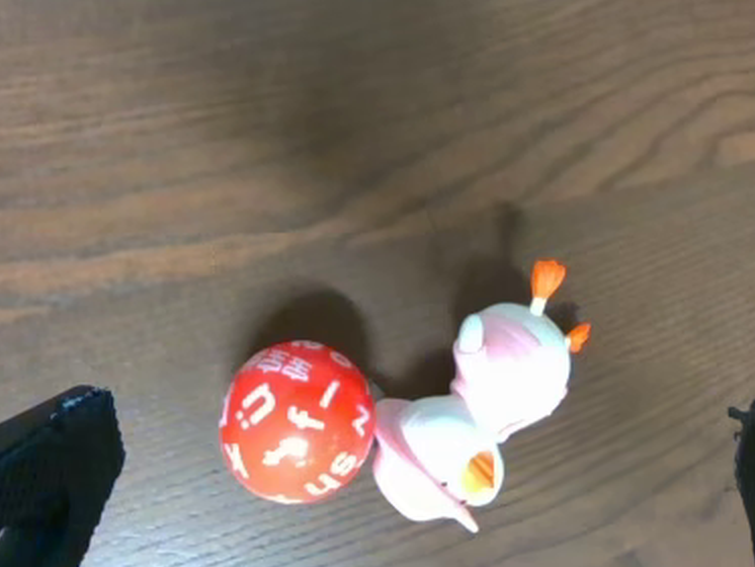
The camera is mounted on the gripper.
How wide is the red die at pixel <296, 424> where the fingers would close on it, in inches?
2.4 in.
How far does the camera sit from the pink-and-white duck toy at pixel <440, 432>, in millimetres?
276 mm.
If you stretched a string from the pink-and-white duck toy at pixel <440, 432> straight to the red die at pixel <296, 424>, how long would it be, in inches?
2.5 in.
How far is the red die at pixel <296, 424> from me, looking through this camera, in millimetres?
246 mm.
